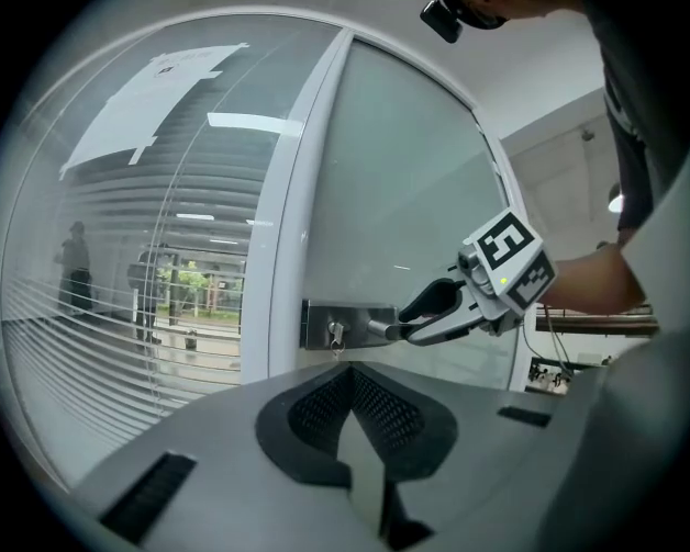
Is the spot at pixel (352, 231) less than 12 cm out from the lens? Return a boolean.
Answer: false
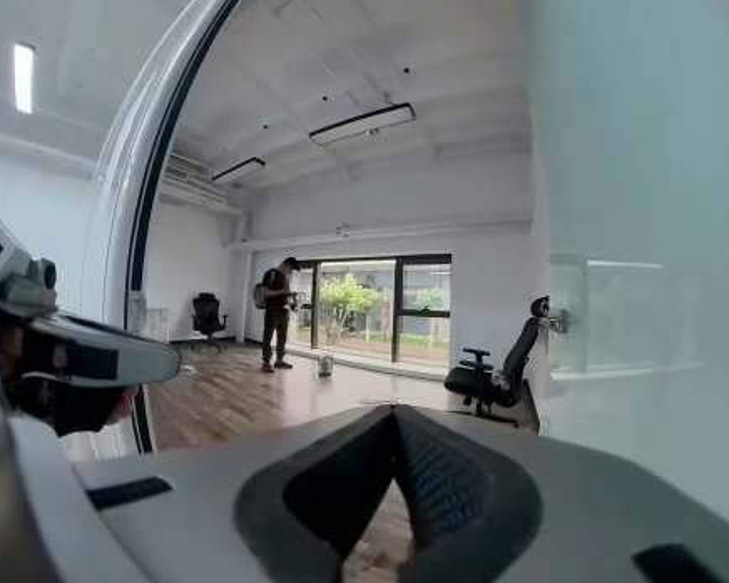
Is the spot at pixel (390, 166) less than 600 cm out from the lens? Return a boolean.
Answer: true
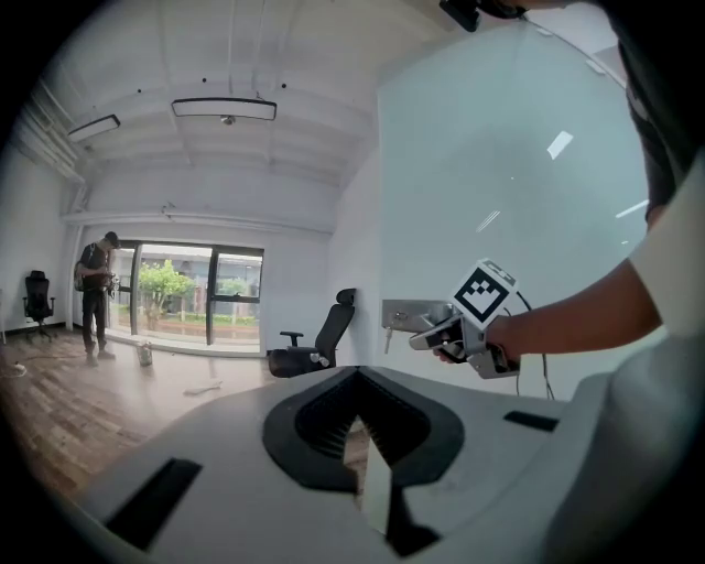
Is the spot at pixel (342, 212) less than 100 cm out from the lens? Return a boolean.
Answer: false
